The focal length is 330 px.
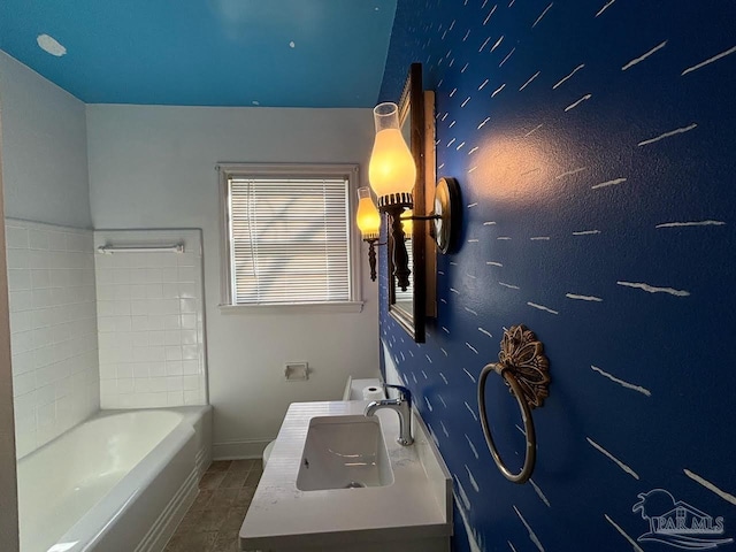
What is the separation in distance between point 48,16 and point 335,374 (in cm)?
243

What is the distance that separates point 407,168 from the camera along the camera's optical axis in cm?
81

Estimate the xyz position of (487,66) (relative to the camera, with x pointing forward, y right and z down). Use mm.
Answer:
(581, 207, -366)

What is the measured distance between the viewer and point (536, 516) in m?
0.46

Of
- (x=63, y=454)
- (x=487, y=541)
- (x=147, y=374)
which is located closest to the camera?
(x=487, y=541)

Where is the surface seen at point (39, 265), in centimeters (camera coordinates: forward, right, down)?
(188, -185, -6)

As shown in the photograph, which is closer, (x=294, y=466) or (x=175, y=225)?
(x=294, y=466)

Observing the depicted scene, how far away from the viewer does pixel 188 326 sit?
2.33 meters

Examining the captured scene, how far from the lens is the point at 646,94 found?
0.90 ft

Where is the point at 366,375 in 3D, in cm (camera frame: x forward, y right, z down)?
(243, -1, 73)

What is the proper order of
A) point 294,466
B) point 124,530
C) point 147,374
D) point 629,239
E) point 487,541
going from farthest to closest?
point 147,374 > point 124,530 > point 294,466 > point 487,541 > point 629,239

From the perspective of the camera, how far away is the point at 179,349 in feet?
7.63

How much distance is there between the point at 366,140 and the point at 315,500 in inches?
85.7

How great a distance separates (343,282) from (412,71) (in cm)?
167

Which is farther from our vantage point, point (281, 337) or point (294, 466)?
point (281, 337)

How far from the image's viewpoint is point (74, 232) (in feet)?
6.87

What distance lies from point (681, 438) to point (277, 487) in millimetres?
983

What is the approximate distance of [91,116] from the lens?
2242 mm

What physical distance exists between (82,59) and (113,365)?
187 centimetres

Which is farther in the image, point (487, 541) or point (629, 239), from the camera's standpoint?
point (487, 541)

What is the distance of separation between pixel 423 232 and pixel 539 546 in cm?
70

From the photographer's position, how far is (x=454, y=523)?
0.81 meters

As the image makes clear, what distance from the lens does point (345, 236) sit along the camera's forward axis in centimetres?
242
